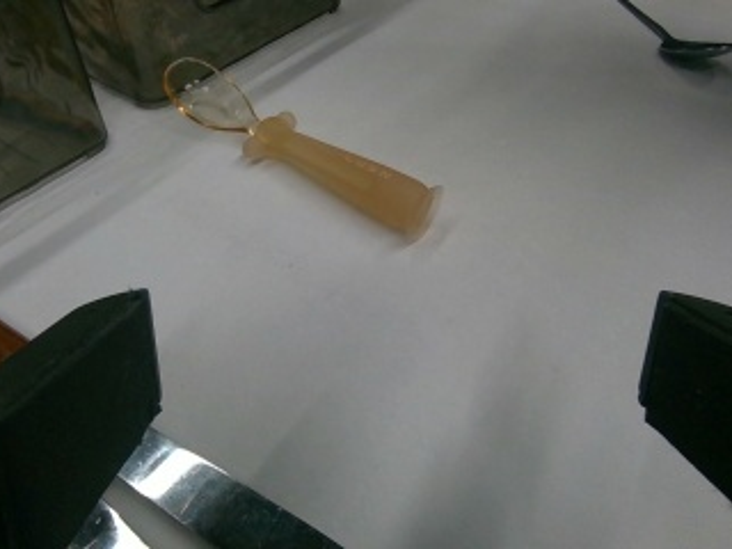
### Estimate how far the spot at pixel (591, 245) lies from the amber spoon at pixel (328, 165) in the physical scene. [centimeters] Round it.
10 centimeters

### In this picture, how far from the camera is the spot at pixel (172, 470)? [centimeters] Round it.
12 centimeters

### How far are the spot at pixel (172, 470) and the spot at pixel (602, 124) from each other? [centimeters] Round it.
23 centimeters

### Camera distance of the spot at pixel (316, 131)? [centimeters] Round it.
22 centimeters

